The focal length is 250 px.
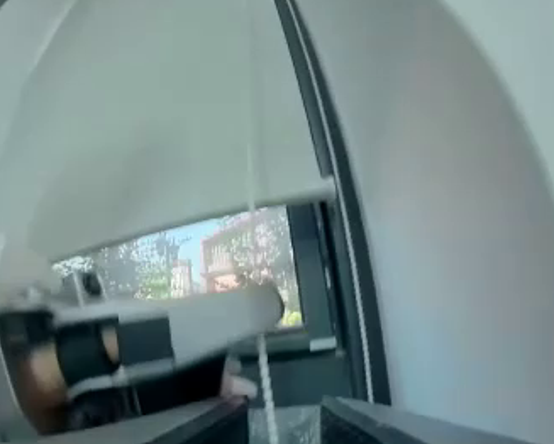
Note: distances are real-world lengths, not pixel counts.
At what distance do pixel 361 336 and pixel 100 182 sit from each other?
0.402m

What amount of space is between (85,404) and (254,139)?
0.296 m

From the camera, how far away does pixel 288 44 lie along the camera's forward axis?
1.179 feet

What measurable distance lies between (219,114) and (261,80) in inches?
2.95

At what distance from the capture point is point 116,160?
0.347 meters

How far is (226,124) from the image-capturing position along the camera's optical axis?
0.326m

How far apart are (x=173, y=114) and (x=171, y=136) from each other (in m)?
0.041

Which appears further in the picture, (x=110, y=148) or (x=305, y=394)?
(x=110, y=148)

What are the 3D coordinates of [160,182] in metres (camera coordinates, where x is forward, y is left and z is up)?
(0.316, 0.148, 0.054)

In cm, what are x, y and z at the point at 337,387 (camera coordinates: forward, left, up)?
(26.3, -7.5, -19.8)

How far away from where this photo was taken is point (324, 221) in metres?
0.325

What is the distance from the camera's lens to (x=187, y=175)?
1.019 ft

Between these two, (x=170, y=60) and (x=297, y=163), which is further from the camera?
(x=170, y=60)

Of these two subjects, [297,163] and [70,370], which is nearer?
[70,370]

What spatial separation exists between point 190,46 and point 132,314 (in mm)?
471

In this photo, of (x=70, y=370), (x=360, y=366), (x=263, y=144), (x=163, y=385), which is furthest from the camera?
(x=263, y=144)

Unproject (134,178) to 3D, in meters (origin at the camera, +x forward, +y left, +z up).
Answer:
(0.327, 0.191, 0.064)

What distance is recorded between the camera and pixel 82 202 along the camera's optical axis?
336mm

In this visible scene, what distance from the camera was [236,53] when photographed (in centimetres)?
37.2

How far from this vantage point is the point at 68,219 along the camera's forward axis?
1.091 feet

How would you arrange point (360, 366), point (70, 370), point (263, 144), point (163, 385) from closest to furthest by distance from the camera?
point (70, 370), point (163, 385), point (360, 366), point (263, 144)

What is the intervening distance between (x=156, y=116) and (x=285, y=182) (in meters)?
0.230

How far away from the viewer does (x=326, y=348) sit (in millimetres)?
272
